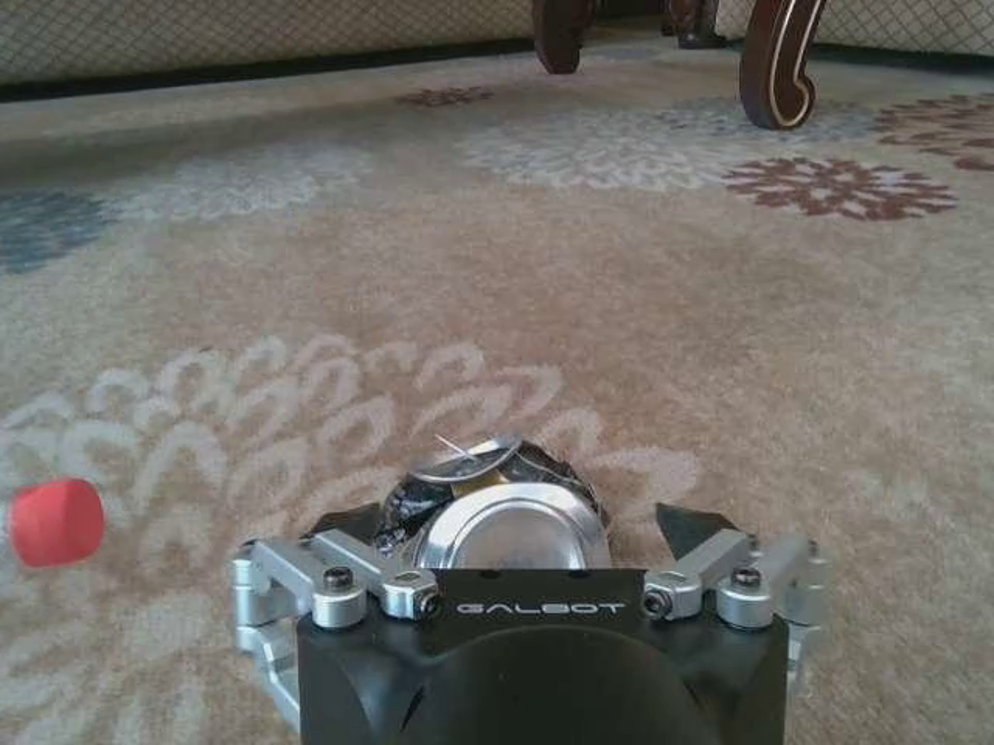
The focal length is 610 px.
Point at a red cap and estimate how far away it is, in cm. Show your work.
Location: (58, 523)
Edges: (45, 482), (59, 565)
Apparent size = √((59 − 45)² + (565 − 482)²) = 84 px
Actual size ≈ 3.1 cm
Distance from the camera = focal length × actual size / apparent size = 610 × 3.1 / 84 = 22.5 cm
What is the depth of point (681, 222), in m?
0.55
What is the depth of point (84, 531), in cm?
23.2
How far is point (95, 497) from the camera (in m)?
0.24
